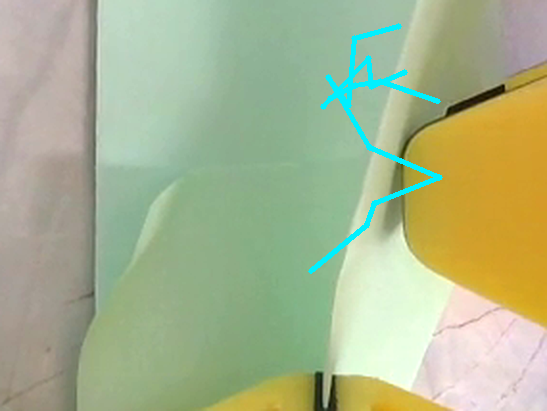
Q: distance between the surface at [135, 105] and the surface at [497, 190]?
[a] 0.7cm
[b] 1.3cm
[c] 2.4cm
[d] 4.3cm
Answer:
d
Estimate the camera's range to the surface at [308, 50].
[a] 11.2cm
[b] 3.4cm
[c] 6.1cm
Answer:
a
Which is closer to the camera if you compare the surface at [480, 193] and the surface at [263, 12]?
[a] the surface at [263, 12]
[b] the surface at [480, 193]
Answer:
b
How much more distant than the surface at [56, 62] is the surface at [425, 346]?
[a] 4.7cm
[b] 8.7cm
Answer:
a
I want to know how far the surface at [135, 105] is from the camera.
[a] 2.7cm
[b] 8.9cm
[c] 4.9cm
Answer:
b
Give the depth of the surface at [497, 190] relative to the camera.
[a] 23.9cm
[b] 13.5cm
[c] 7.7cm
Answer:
c
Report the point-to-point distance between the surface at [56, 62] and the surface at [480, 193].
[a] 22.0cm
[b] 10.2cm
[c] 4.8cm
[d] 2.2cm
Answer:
c
